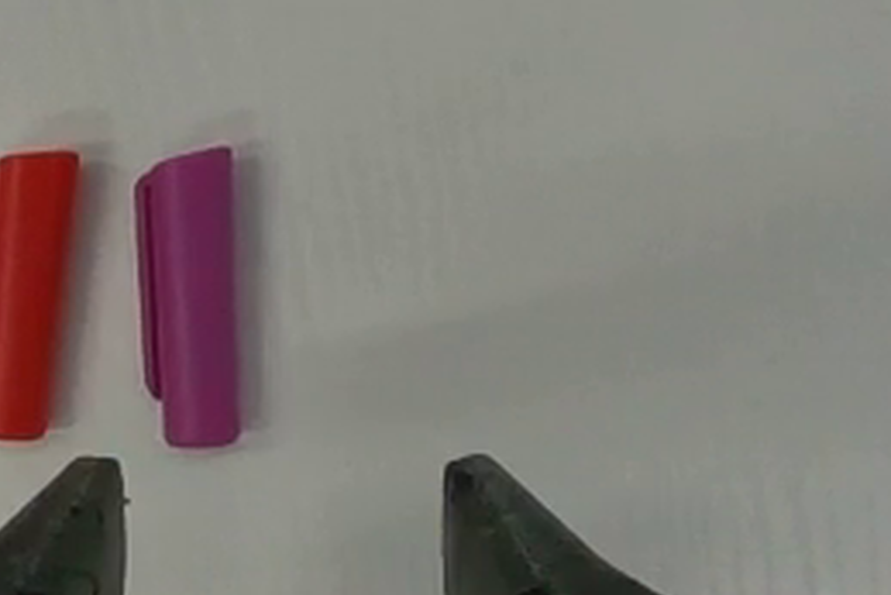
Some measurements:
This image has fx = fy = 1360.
### If the arm reached for the image centre instead of the red cap at pixel (22, 294), which way would it be off from the red cap at pixel (22, 294), left or right?
right

### Of the purple cap at pixel (190, 294) or the red cap at pixel (22, 294), which would a right-moving sweep hit last?
the purple cap

### To push the purple cap at pixel (190, 294) off the nearer of the photo's left and right edges, which side of it do I poke, left or right?
right

